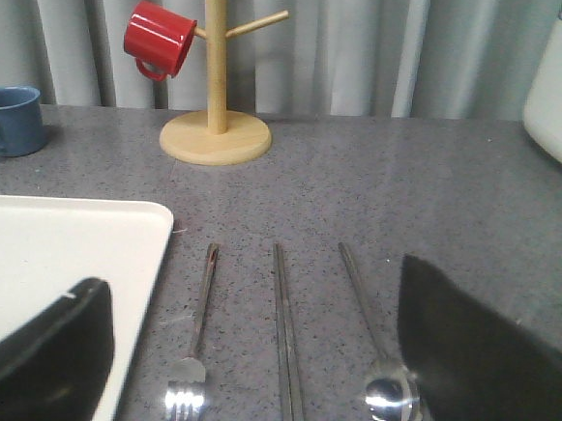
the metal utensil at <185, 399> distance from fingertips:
8.9 in
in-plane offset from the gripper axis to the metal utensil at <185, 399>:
left: 1.8 in and down: 6.7 in
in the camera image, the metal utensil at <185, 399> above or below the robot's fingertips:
below
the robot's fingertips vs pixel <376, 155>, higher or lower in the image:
lower
